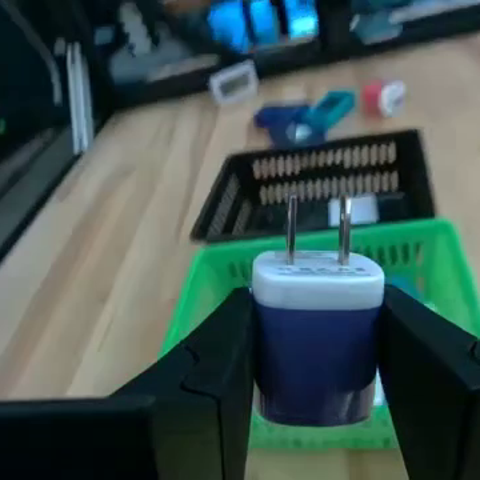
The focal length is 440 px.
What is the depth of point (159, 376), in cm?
6.3
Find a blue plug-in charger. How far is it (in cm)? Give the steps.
Position in the image: (316, 287)
Opposite edges: (258, 311), (378, 311)
Size in the image = 378 - 258 = 120 px
True size ≈ 2.5 cm
Distance = focal length · true size / size in the image = 440 · 2.5 / 120 = 9.2 cm
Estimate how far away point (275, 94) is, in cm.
59.2
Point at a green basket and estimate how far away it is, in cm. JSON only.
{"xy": [414, 247], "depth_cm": 24.7}
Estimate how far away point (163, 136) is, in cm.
56.7
